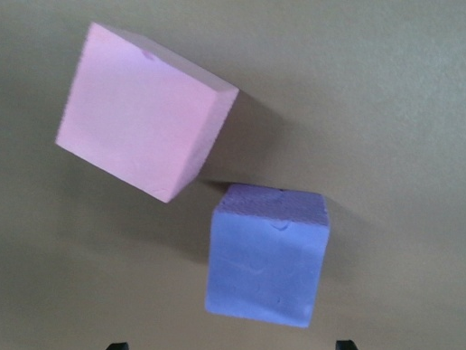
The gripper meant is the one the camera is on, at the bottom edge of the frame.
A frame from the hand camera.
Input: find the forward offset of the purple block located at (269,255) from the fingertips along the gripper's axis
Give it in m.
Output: 0.012 m.
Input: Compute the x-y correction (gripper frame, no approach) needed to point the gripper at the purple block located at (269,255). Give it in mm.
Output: Right 17 mm / up 41 mm.
